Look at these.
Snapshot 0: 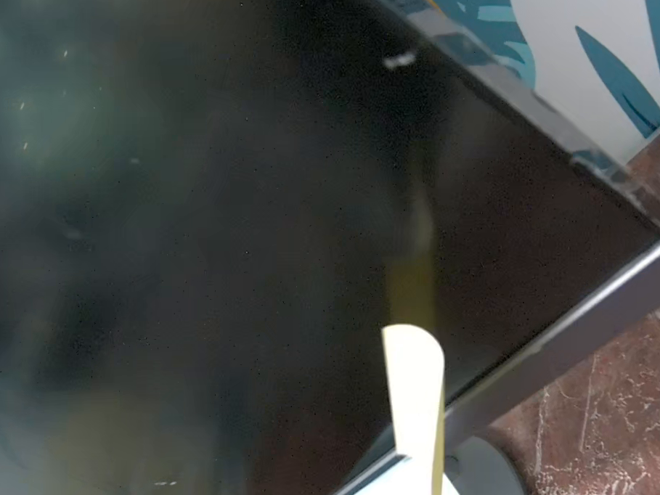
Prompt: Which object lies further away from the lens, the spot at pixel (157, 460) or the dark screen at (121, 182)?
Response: the spot at pixel (157, 460)

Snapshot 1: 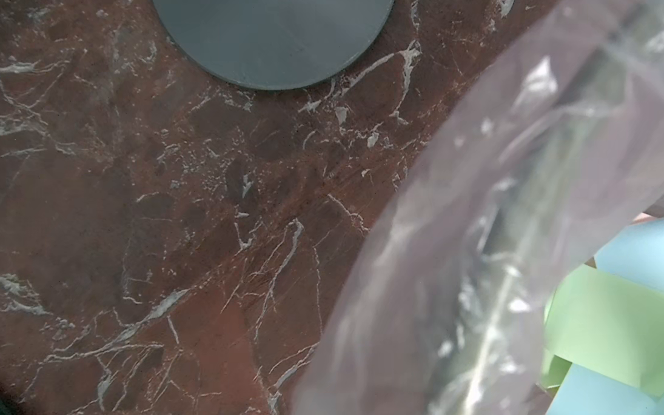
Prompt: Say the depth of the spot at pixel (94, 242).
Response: about 35.9cm

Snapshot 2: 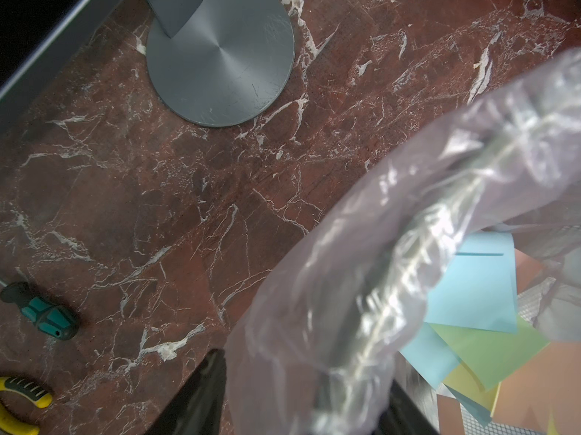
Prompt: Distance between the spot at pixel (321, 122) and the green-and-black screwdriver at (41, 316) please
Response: about 41.2cm

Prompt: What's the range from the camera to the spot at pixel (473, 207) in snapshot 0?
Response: about 9.7cm

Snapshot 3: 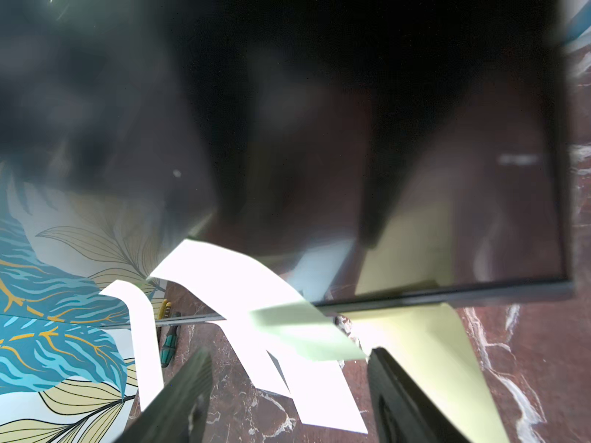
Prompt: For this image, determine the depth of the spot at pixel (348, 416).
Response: about 14.4cm

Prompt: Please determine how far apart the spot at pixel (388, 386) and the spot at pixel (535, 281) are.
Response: about 5.5cm

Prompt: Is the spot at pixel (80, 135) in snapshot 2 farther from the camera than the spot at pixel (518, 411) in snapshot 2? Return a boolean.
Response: true

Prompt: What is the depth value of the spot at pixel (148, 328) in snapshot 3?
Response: about 12.2cm

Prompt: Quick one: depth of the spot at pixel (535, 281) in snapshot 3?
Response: about 8.0cm

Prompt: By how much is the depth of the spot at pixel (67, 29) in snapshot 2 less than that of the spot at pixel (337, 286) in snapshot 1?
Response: 17.1cm

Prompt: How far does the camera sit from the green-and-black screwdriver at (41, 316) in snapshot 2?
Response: about 29.5cm

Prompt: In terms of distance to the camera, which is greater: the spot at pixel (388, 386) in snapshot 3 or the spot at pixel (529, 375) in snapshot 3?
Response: the spot at pixel (529, 375) in snapshot 3

